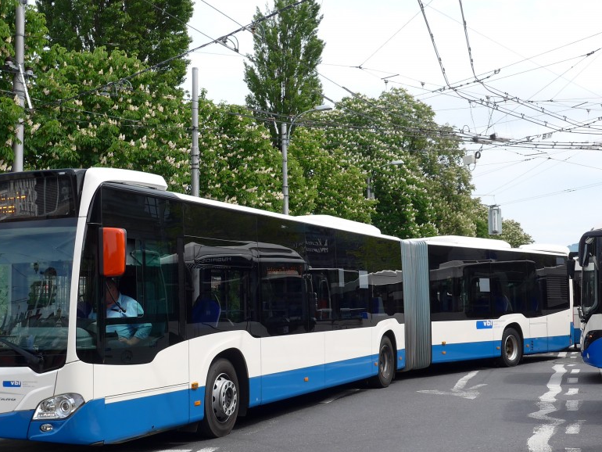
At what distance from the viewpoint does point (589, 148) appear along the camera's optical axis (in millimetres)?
24862

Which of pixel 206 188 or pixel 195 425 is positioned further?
pixel 206 188

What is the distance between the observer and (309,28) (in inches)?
1805

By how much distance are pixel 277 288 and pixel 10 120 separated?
10.6 metres

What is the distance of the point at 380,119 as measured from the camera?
5378 centimetres

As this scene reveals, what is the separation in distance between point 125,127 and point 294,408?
13648 mm

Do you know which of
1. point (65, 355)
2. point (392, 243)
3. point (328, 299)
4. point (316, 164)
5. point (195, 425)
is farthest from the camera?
point (316, 164)

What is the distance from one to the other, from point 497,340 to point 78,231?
14.4 meters

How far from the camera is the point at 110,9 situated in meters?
34.3

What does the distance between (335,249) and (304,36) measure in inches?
1301

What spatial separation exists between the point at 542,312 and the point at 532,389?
706 centimetres

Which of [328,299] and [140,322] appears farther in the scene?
[328,299]

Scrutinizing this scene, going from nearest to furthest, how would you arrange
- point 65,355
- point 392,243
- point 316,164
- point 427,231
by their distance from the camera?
point 65,355 → point 392,243 → point 316,164 → point 427,231

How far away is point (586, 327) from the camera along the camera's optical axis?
56.2 feet

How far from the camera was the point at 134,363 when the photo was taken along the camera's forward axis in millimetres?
8627

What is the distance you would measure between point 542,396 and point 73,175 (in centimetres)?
916

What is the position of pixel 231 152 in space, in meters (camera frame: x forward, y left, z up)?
(34.12, 2.68, 2.80)

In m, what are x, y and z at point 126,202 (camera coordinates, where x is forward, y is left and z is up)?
(8.86, 1.75, 0.24)

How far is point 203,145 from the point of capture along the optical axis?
32.1 meters

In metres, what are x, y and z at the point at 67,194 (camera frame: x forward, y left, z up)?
(8.34, 2.20, 0.30)

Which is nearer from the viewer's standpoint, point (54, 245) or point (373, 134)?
point (54, 245)

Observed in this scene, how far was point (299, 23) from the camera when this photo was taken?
4567cm

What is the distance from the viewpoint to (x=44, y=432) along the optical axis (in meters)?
7.93
